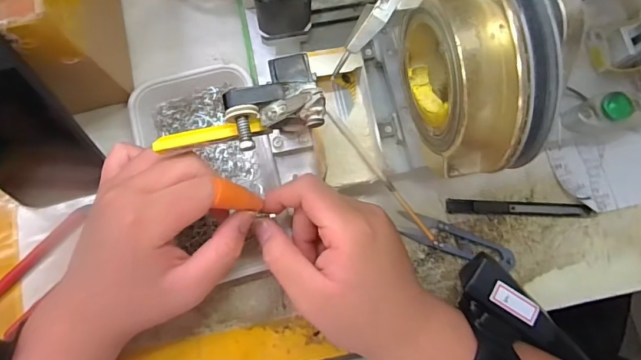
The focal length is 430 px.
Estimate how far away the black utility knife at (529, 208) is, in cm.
37.2
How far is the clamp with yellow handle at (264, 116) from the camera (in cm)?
25.9
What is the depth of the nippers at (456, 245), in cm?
35.9
